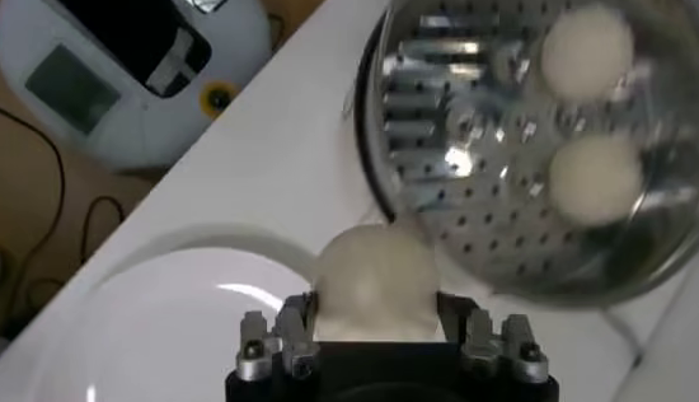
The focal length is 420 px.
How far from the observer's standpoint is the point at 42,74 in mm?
900

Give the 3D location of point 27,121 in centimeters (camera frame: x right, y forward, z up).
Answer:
(-85.2, 111.0, 21.0)

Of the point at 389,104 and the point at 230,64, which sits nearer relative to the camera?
the point at 389,104

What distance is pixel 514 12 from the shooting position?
366mm

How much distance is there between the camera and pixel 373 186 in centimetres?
33.1

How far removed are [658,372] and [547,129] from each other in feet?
1.224

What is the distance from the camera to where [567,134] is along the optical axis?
370 mm

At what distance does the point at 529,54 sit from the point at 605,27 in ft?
0.197

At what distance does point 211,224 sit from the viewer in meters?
0.451

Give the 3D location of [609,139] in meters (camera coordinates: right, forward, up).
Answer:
(0.221, 0.346, 0.052)

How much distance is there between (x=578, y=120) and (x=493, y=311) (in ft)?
0.798

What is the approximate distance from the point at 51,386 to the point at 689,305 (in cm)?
73.4

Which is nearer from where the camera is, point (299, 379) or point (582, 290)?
point (299, 379)

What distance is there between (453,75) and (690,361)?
455 mm

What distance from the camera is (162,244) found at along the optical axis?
0.441 metres

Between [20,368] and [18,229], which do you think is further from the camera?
[18,229]

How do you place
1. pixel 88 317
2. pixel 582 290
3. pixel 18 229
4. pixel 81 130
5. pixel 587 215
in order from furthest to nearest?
pixel 18 229 > pixel 81 130 > pixel 88 317 > pixel 587 215 > pixel 582 290

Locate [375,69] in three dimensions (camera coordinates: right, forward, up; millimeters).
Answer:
(17, 273, 86)

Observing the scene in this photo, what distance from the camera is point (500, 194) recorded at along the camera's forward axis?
0.359 meters

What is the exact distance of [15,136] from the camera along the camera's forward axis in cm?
110.9

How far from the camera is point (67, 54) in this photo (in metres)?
0.903

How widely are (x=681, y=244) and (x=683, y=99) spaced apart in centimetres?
13.4

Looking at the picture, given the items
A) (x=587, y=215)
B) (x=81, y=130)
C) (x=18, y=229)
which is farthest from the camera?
(x=18, y=229)
